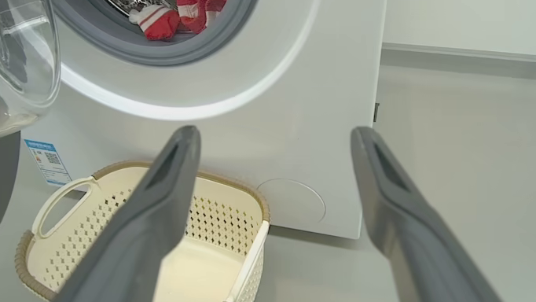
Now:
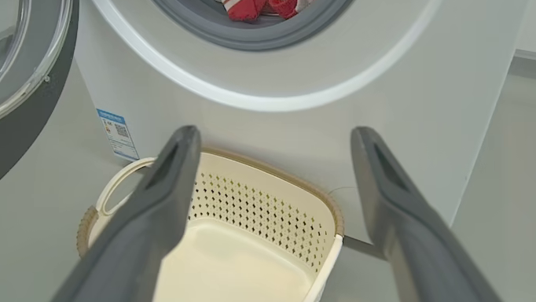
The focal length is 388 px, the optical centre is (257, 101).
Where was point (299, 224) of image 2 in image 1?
[227, 218]
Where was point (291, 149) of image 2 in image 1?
[217, 152]
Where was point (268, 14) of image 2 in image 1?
[182, 32]
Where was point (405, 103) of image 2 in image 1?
[306, 97]
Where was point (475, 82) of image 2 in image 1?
[357, 72]
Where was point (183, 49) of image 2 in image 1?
[106, 71]
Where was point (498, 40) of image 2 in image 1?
[367, 36]
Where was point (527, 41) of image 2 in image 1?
[423, 37]
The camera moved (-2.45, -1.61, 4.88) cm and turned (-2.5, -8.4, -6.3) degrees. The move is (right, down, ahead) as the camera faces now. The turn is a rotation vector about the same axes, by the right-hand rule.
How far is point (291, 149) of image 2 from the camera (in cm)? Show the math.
In image 1: (217, 152)
Lens distortion: small
Corrected for the turn = (217, 152) rotated by (2.5, 8.4, 6.3) degrees = (270, 133)
Parallax in x = 270 − 291 = -21 px
Pixels from centre = 270 − 257 = 13 px
Depth = (focal length × move right − pixels from centre × move ahead) ÷ parallax = (388 × (-2.45) − 13 × 4.88) ÷ (-21) = (-950.6 − 63.44) ÷ (-21) = -1014.04 ÷ (-21) = 48.3 cm
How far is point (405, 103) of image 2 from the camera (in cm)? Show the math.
In image 1: (306, 97)
Lens distortion: small
Corrected for the turn = (306, 97) rotated by (2.5, 8.4, 6.3) degrees = (366, 88)
Parallax in x = 366 − 405 = -39 px
Pixels from centre = 366 − 257 = 109 px
Depth = (focal length × move right − pixels from centre × move ahead) ÷ parallax = (388 × (-2.45) − 109 × 4.88) ÷ (-39) = (-950.6 − 531.92) ÷ (-39) = -1482.52 ÷ (-39) = 38.0 cm
